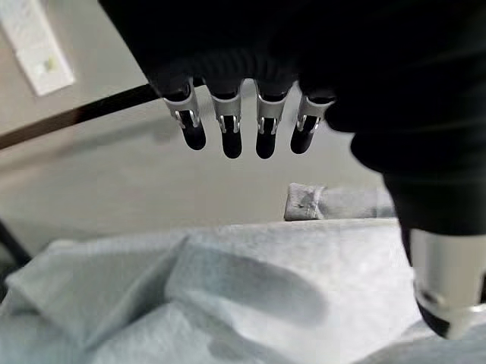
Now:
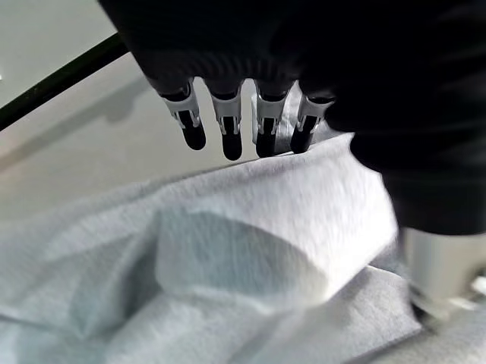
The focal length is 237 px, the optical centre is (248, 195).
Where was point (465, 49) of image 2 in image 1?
on the gripper
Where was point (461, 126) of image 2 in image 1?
on the gripper
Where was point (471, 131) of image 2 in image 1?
on the gripper
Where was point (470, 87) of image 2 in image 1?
on the gripper
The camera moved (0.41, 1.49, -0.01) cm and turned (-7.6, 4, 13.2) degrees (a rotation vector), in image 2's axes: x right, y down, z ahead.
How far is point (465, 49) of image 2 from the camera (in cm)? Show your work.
In image 1: it moves with the camera, so can't triangulate
Depth: about 4.5 cm
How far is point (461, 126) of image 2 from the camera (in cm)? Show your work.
In image 1: it moves with the camera, so can't triangulate
Depth: about 5.4 cm
